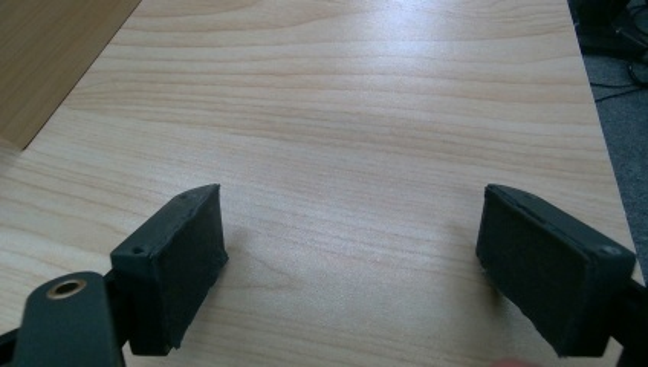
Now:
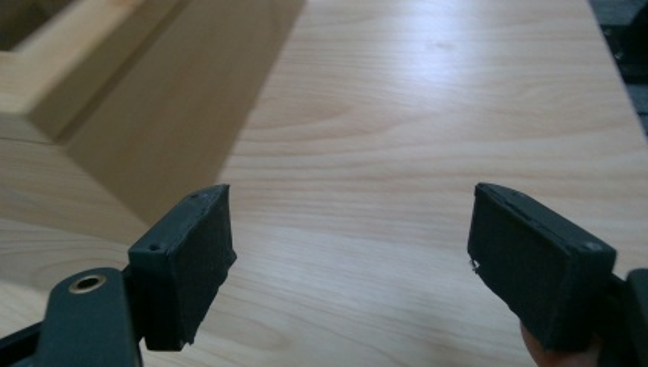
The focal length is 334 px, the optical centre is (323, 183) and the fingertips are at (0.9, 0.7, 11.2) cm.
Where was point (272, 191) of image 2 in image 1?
[155, 85]
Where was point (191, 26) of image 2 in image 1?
out of view
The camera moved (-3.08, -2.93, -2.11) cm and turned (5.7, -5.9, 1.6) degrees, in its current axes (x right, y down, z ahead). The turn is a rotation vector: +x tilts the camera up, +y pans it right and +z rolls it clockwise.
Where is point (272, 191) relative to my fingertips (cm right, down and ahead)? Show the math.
Match in image 1: (155, 85)
Lens distortion: small
Corrected for the turn = (155, 85) rotated by (-5.7, 5.9, -1.6) degrees = (197, 128)
Parallax in x = 197 - 272 = -75 px
Pixels from centre = 197 - 323 = -126 px
Depth = (focal length * move right - pixels from centre * move ahead) / parallax = (334 * (-3.08) - (-126) * (-2.11)) / (-75) = (-1028.72 - 265.86) / (-75) = -1294.58 / (-75) = 17.3 cm
Right of the camera = (x - centre x) * depth / focal length = (272 - 323) * 17.3 / 334 = -2.6 cm
Down from the camera = (y - centre y) * depth / focal length = (191 - 183) * 17.3 / 334 = 0.4 cm
Offset = (right, down, depth) - fingertips = (-2.6, 0.4, 17.3) - (0.9, 0.7, 11.2) = (-3.5, -0.3, 6.1) cm
Between the fingers? no
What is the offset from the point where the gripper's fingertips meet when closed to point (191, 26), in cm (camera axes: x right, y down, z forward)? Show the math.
Match in image 1: out of view, so can't triangulate
Depth ≈ 13.9 cm
Right of the camera = (x - centre x) * depth / focal length = (191 - 323) * 13.9 / 334 = -5.5 cm
Down from the camera = (y - centre y) * depth / focal length = (26 - 183) * 13.9 / 334 = -6.5 cm
Offset = (right, down, depth) - fingertips = (-5.5, -6.5, 13.9) - (0.9, 0.7, 11.2) = (-6.4, -7.2, 2.7) cm
Between the fingers? no
